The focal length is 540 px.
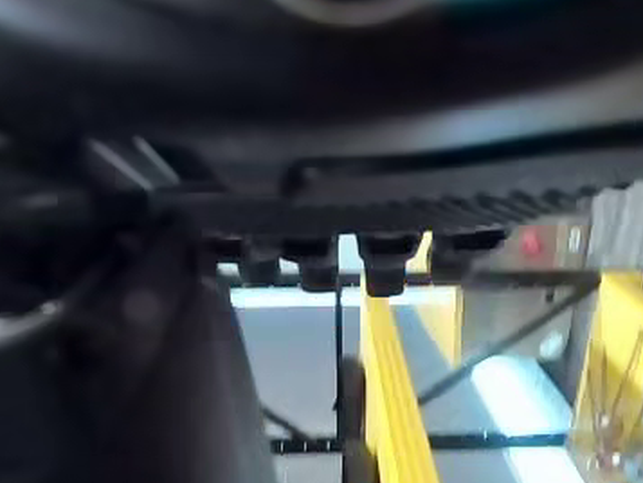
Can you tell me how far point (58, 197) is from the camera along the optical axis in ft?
0.190

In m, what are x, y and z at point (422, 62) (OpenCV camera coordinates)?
(0.009, -0.015, 0.050)

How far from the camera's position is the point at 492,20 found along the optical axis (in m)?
0.050

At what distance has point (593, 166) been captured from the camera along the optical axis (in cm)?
6.4

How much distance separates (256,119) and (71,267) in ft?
0.082

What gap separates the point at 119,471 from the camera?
0.052 m

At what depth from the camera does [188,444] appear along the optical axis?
60 millimetres

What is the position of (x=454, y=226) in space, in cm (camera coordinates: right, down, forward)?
(1.8, -0.2, 7.6)

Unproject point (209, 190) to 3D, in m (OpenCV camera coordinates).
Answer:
(-0.012, -0.006, 0.062)

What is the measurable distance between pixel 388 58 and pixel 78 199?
0.113 feet

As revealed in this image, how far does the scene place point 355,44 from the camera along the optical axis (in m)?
0.048

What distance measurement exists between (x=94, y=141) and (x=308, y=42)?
2.4cm

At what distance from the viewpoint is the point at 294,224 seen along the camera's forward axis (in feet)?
0.231

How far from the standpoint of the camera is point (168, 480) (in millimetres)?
58

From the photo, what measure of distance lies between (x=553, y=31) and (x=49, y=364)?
0.175 ft

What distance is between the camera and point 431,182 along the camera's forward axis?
64mm
